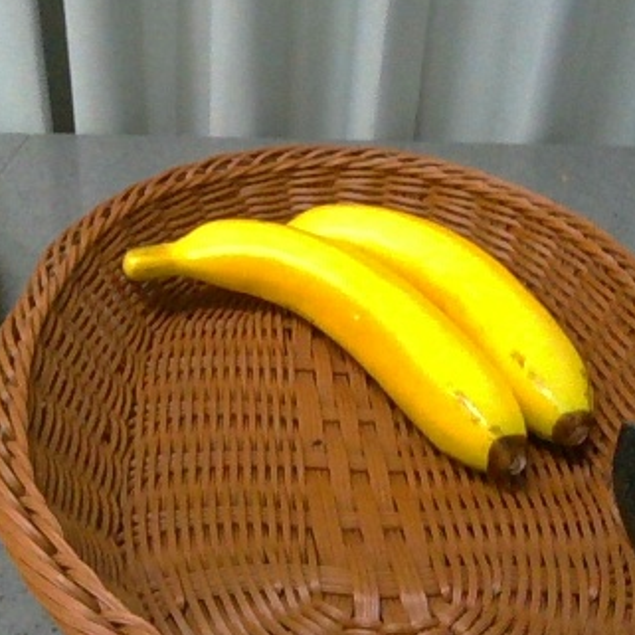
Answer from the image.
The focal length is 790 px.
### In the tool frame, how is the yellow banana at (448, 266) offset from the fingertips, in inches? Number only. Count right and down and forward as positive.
[4.0, 4.3, 9.4]

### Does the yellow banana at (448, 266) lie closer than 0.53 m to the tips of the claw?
Yes.

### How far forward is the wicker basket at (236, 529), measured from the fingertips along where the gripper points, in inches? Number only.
4.6

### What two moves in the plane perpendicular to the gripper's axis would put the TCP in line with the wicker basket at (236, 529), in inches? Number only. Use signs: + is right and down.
[0.1, 5.7]

